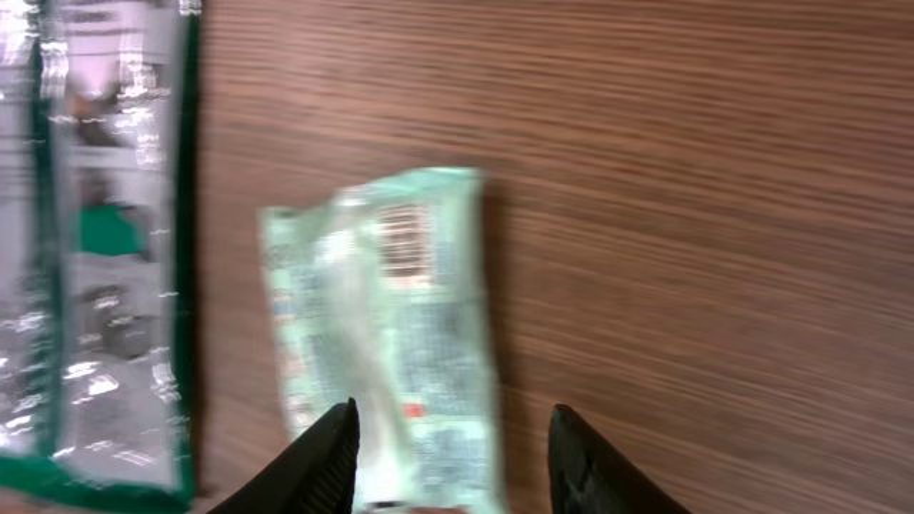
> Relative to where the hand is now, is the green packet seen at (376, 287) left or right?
left
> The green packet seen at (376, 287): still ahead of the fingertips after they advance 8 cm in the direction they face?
no
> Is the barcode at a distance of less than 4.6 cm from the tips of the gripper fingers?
no
